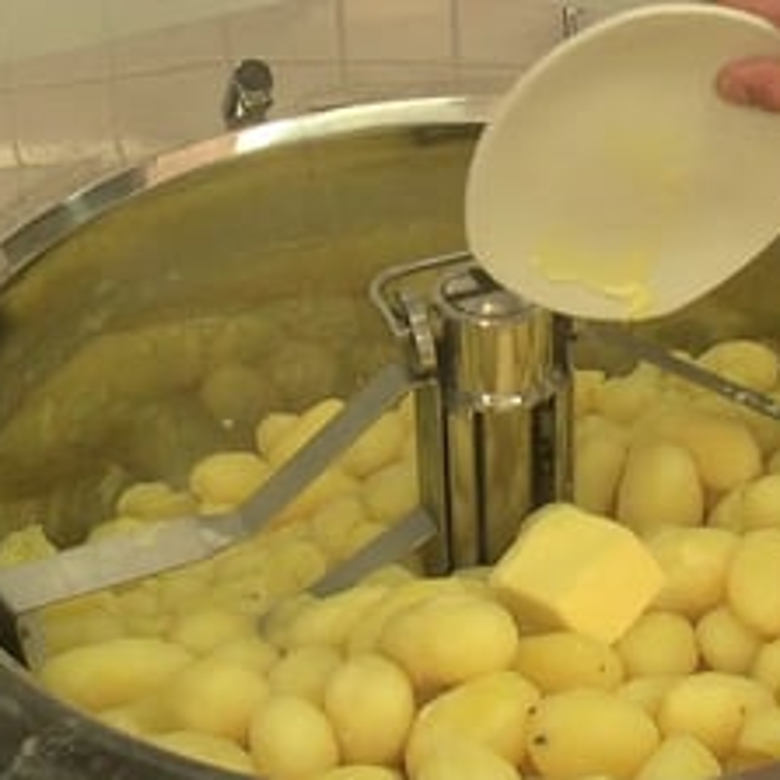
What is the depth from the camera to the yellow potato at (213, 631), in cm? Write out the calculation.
Edge pixels: (173, 641), (251, 615)
Actual size across the line of sight: about 3.5 cm
Apparent size = sqrt((251 - 173)^2 + (641 - 615)^2) = 82 px
Focal length: about 1770 px
Distance from the camera = focal length * actual size / apparent size = 1770 * 3.5 / 82 = 75.5 cm
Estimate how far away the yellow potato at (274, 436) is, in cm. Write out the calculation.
Edge pixels: (296, 413), (259, 456)
Actual size across the line of sight: about 2.9 cm
Apparent size = sqrt((296 - 259)^2 + (456 - 413)^2) = 57 px
Distance from the camera = focal length * actual size / apparent size = 1770 * 2.9 / 57 = 90.1 cm
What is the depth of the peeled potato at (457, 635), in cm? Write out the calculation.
Edge pixels: (386, 655), (511, 614)
Actual size across the line of sight: about 5.1 cm
Apparent size = sqrt((511 - 386)^2 + (655 - 614)^2) = 132 px
Distance from the camera = focal length * actual size / apparent size = 1770 * 5.1 / 132 = 68.4 cm
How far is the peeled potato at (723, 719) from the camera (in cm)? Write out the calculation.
Edge pixels: (656, 717), (775, 702)
Actual size across the line of sight: about 4.6 cm
Apparent size = sqrt((775 - 656)^2 + (717 - 702)^2) = 120 px
Distance from the camera = focal length * actual size / apparent size = 1770 * 4.6 / 120 = 67.8 cm
